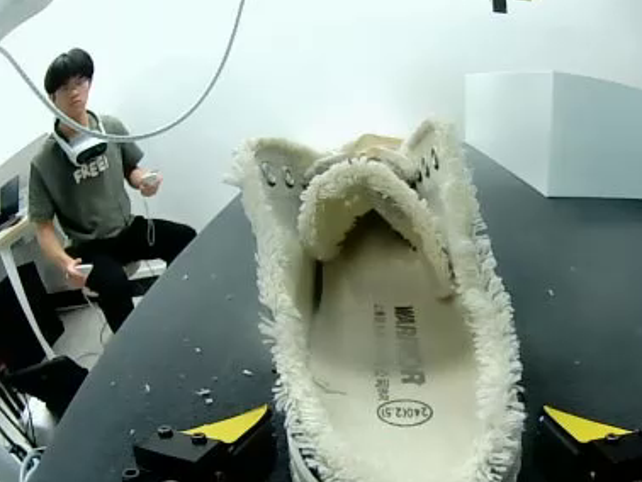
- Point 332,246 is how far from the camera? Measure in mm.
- 160 mm.
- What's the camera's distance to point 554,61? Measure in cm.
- 119.0 cm.
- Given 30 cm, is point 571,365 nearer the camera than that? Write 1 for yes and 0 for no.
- 1
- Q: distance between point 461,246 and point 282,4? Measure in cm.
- 159.4 cm.
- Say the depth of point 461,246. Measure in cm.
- 10.6 cm.
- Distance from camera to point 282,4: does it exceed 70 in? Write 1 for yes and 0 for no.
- 0
